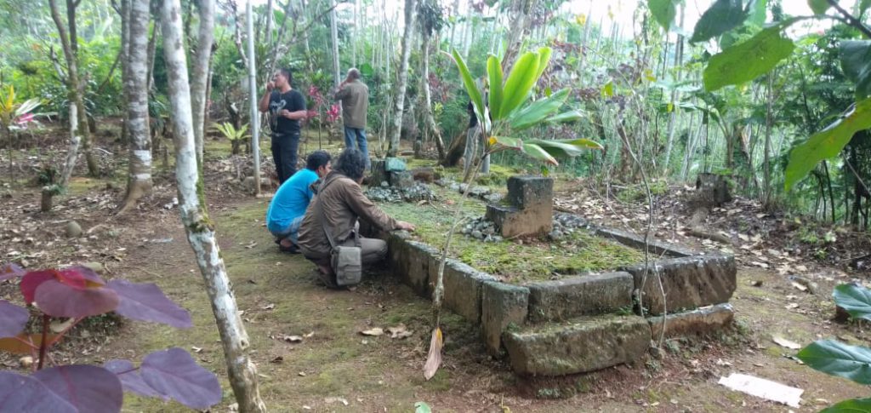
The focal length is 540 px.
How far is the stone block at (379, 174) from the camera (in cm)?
673.4
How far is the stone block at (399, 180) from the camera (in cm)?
660.5
